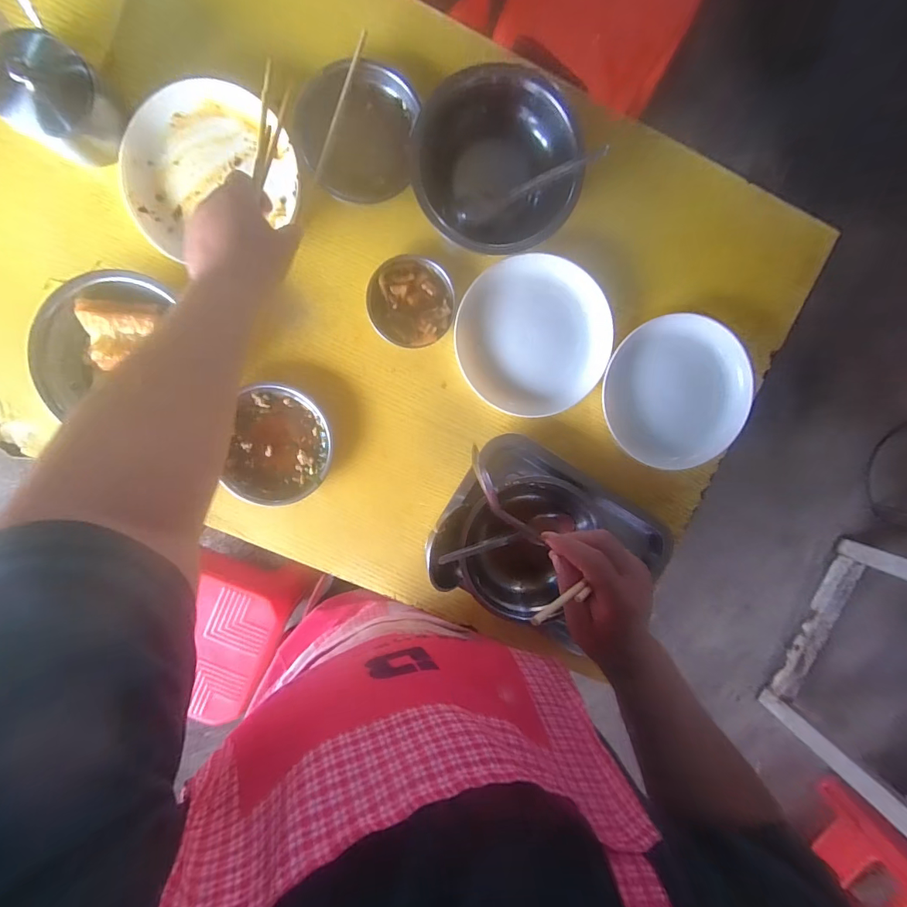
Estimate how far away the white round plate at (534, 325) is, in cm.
48.7
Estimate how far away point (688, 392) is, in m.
0.48
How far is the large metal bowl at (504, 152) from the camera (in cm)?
43.8
